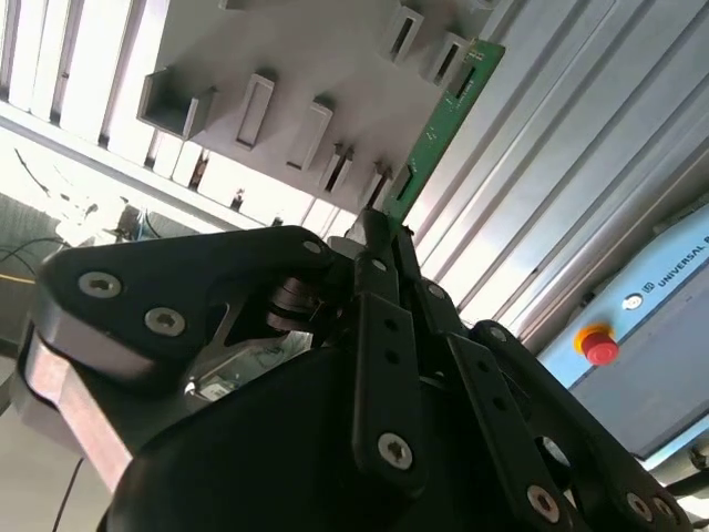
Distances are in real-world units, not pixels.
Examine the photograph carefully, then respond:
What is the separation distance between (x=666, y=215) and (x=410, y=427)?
1.374 ft

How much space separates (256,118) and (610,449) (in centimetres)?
31.4

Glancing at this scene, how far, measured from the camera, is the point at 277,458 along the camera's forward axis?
0.064 m

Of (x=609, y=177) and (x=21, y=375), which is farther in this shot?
(x=609, y=177)

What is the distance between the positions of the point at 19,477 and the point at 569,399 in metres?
1.695

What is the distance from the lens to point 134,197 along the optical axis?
39.1cm

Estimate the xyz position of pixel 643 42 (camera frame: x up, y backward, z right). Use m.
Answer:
(0.161, -0.318, 0.213)

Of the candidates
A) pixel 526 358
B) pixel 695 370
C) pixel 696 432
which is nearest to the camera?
pixel 526 358

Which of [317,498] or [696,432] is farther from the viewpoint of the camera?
[696,432]

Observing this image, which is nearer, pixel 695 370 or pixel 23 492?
pixel 695 370

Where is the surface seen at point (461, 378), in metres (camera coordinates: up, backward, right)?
(-0.024, -0.091, 0.023)

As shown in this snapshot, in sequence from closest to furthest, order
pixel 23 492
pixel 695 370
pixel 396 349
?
pixel 396 349
pixel 695 370
pixel 23 492

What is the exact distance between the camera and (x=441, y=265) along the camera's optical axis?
1.374 ft

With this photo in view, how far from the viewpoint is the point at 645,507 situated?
0.083 m

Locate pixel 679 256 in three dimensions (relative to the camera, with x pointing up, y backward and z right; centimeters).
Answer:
(0.5, -36.5, 27.5)

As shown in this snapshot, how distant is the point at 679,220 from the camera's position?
14.22 inches

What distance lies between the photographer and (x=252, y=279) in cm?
10.0

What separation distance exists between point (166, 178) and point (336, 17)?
194mm

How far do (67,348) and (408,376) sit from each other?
0.058m

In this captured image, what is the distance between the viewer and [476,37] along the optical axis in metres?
0.313

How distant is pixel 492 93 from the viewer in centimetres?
33.8

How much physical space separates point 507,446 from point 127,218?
55.62 inches

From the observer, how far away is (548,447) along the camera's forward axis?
4.08 inches
